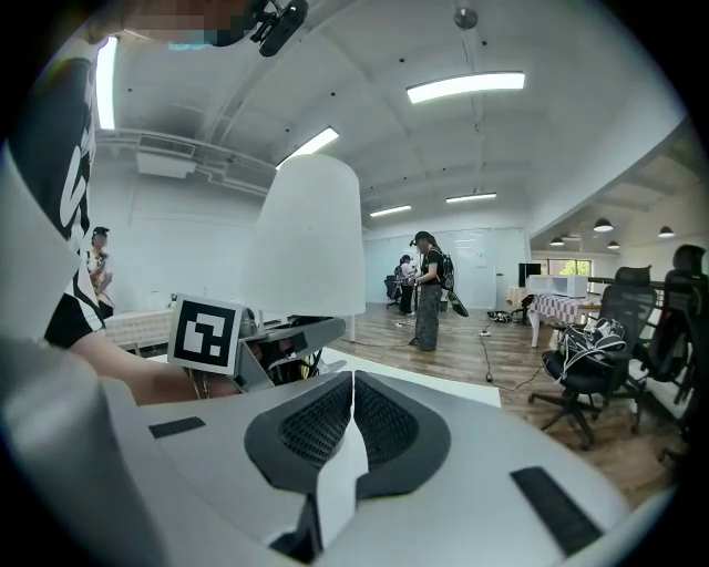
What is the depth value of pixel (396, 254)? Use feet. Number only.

17.6

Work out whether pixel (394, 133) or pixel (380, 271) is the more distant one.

pixel (380, 271)

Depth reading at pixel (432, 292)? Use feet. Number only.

6.6

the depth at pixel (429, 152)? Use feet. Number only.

9.2

